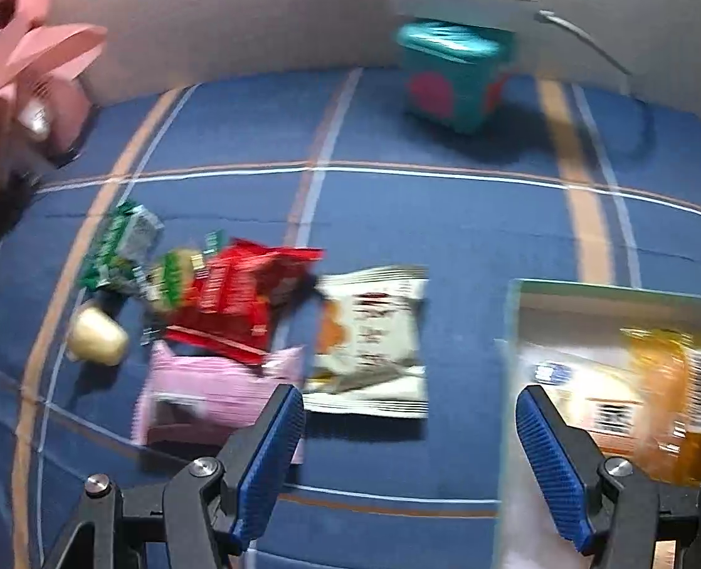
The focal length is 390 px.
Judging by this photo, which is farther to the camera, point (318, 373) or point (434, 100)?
point (434, 100)

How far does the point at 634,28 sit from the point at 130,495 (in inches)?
19.07

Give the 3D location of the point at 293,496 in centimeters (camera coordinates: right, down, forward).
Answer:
(-3.5, 11.7, 19.1)

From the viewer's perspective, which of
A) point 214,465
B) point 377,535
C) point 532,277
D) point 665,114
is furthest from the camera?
point 665,114

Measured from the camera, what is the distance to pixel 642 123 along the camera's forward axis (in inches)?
11.42

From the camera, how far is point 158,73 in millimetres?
387

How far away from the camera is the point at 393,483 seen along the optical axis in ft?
0.615

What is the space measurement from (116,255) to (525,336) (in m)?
0.279

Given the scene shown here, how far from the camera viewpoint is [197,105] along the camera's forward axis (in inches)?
14.74

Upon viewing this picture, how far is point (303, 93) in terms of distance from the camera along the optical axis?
1.154 ft

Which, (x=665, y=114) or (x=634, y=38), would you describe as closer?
(x=634, y=38)

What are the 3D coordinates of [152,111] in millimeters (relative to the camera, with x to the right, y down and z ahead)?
(-249, -207, 391)

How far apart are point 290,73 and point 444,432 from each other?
38.0 centimetres

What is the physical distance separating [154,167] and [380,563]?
0.375m

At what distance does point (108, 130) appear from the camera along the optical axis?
39.5cm

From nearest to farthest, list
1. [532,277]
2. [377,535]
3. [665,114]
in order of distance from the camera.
[377,535]
[532,277]
[665,114]

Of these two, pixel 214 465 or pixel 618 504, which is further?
pixel 214 465

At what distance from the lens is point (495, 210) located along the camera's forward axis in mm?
257

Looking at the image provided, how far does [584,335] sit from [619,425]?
0.282 ft

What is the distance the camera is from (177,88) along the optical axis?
40.8 centimetres

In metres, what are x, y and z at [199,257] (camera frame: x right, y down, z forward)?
(-0.104, -0.019, 0.249)

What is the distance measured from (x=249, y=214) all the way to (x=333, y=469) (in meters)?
0.190

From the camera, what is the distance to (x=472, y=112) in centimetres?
27.8
